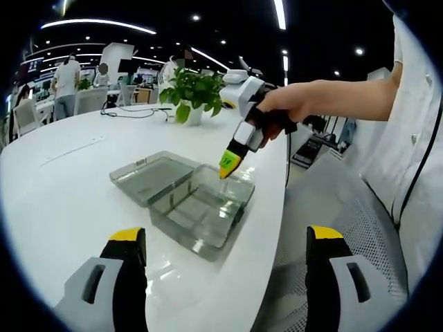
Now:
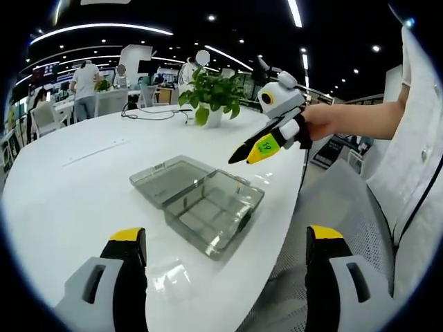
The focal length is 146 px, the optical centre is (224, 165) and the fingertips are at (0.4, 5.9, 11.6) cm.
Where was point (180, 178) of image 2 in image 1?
[164, 174]
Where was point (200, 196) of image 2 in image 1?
[187, 192]
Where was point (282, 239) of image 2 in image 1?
[277, 235]
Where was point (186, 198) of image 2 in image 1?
[172, 194]
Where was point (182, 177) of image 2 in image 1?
[166, 173]
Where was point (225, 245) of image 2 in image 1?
[223, 244]
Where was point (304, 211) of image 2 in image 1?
[294, 207]
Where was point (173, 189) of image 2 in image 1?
[157, 185]
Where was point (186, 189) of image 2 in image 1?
[171, 186]
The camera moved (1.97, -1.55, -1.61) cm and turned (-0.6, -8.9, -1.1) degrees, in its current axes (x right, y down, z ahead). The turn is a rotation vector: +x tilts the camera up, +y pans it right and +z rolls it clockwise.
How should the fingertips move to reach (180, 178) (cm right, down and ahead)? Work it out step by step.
Same point in image 1: (164, 174)
Lens distortion: small
With the camera's turn undone = (164, 174) rotated by (0.6, 8.9, 1.1) degrees = (189, 171)
Parallax in x = 189 - 180 = 9 px, too small to triangulate
Estimated depth ≈ 30.7 cm
Right of the camera ≈ -9.7 cm
Down from the camera ≈ 2.8 cm
Offset = (right, down, depth) - fingertips = (-9.7, 2.8, 30.7) - (0.4, 5.9, 11.6) = (-10.1, -3.1, 19.1) cm
Between the fingers? no
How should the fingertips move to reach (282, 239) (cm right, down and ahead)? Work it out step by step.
Same point in image 1: (277, 235)
Lens distortion: too large to triangulate
Estimated depth ≈ 23.8 cm
Right of the camera ≈ 11.1 cm
Down from the camera ≈ 14.3 cm
Offset = (right, down, depth) - fingertips = (11.1, 14.3, 23.8) - (0.4, 5.9, 11.6) = (10.7, 8.4, 12.2) cm
Between the fingers? no
